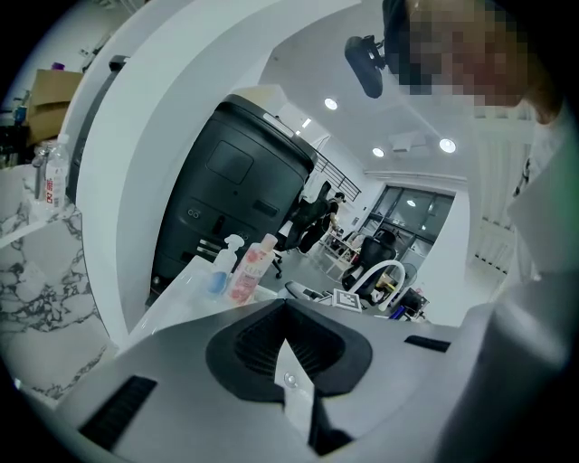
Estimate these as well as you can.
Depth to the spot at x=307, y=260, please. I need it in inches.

109.1

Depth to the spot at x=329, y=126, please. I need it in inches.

196.9

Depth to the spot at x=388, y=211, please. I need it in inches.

213.1

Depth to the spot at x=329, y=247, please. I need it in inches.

150.2

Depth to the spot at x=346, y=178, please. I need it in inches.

247.2

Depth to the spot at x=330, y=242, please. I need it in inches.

156.4

